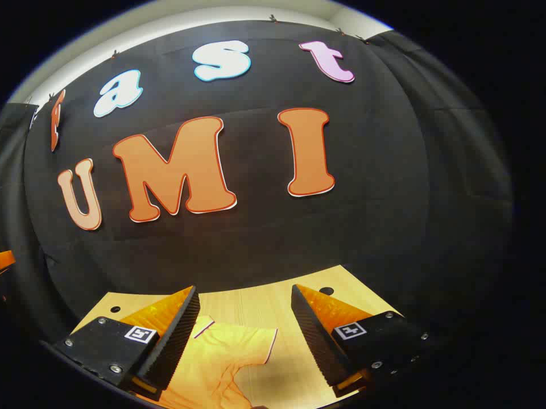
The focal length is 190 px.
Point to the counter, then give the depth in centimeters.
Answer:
(261, 310), 49.3 centimeters

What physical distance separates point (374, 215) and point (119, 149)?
950 mm

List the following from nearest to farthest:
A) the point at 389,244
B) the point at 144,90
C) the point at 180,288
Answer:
the point at 144,90 → the point at 180,288 → the point at 389,244

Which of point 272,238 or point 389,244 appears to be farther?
point 389,244

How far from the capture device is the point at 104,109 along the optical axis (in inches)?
14.31

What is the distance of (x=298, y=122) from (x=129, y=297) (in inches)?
39.86

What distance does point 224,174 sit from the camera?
1.625ft

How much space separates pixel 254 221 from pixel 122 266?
21.60 inches

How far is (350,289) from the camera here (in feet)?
1.72

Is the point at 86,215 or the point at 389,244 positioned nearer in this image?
the point at 86,215

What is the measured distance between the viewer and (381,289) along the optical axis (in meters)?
0.77

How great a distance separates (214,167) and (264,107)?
0.861 ft

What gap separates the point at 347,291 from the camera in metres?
0.52

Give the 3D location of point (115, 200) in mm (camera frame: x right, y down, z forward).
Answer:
(-505, -20, 432)

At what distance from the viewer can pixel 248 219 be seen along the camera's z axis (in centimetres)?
54.3

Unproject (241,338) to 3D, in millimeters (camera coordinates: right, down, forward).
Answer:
(-63, 413, 365)

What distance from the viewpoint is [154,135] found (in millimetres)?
429

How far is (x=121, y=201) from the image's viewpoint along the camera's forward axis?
1.438ft
